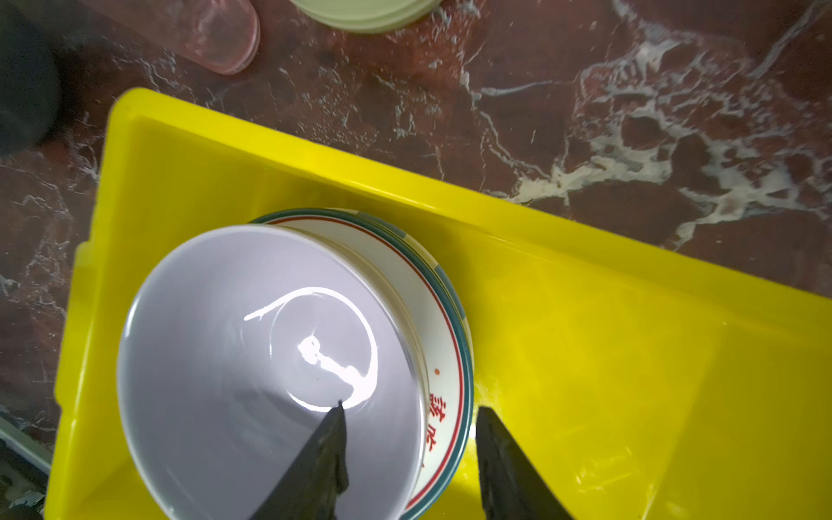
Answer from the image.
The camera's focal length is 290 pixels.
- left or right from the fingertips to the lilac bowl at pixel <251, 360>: left
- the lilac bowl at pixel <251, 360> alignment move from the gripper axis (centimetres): left by 9.7, then down by 5.2
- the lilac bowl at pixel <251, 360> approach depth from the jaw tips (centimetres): 7.7
